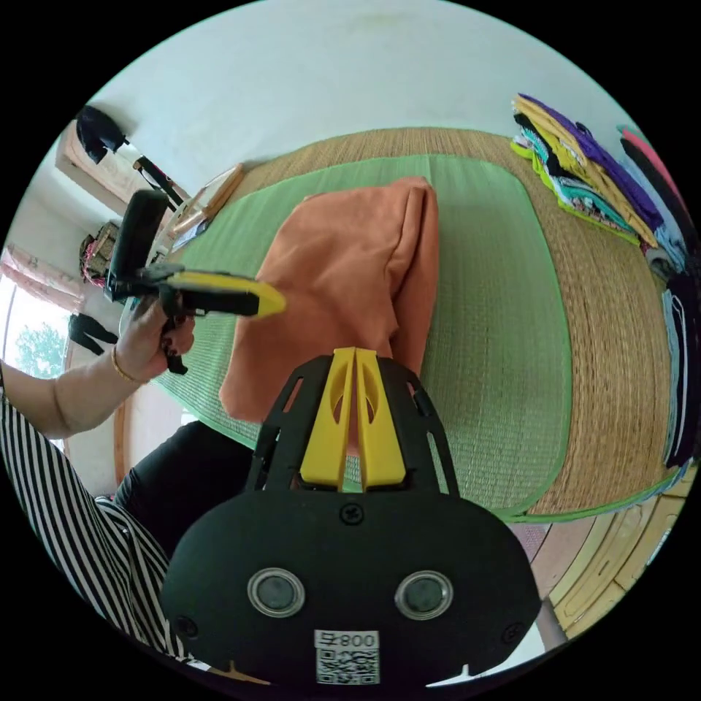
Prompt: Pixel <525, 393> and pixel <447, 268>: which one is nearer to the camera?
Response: pixel <525, 393>

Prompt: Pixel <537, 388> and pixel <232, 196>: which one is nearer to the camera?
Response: pixel <537, 388>

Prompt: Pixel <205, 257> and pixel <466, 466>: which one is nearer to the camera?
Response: pixel <466, 466>

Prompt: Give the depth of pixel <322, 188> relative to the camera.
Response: 0.599 meters

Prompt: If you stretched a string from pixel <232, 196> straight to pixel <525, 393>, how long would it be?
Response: 1.572 meters

